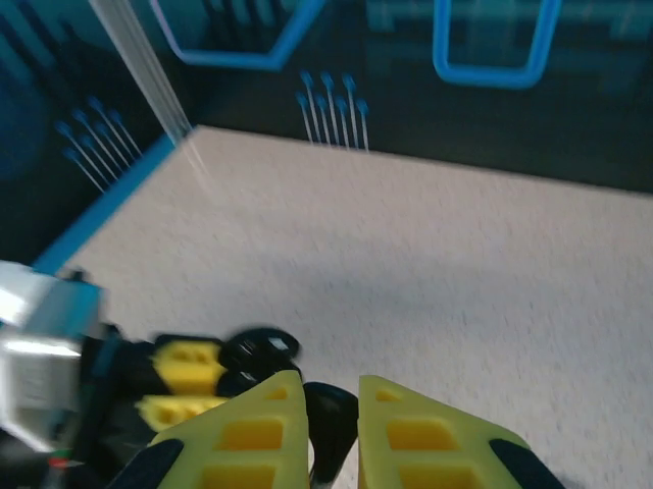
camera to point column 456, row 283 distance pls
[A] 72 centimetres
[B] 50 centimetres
B
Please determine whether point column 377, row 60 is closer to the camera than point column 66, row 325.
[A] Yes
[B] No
B
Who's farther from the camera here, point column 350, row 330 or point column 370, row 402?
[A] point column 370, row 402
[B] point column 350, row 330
B
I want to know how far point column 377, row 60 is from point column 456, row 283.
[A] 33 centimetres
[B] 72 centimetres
A
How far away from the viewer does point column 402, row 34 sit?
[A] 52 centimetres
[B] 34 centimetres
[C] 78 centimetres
A
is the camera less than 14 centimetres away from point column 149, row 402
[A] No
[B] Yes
A
